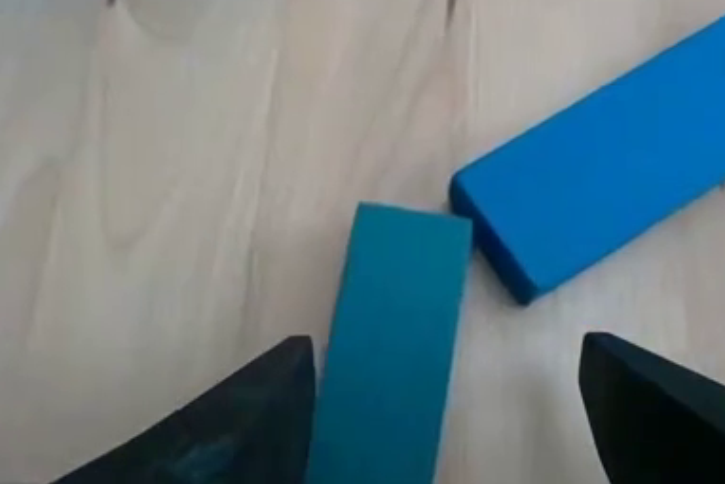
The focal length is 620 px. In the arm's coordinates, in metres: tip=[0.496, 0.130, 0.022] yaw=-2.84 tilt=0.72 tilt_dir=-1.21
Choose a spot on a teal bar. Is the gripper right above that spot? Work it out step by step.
Teal bar: at (384, 409)
Where the gripper would land: (441, 381)
Offset right in the picture ≈ -0.011 m
Offset up in the picture ≈ -0.005 m
Picture right, in the arm's axes = (cos(yaw), sin(yaw)) = (cos(-2.84), sin(-2.84)) = (-0.955, -0.297)
Picture up, in the arm's axes = (-sin(yaw), cos(yaw)) = (0.297, -0.955)
Move = offset right · picture right + offset up · picture up = -0.011 · (-0.955, -0.297) + (-0.005) · (0.297, -0.955) = (0.009, 0.008) m
Goal = tip + move = (0.496, 0.130) + (0.009, 0.008) = (0.505, 0.138) m
Distance to move = √(0.009² + 0.008²) = 0.012 m
Lined up (within 0.02 m)? 0.012 < 0.02, so yes
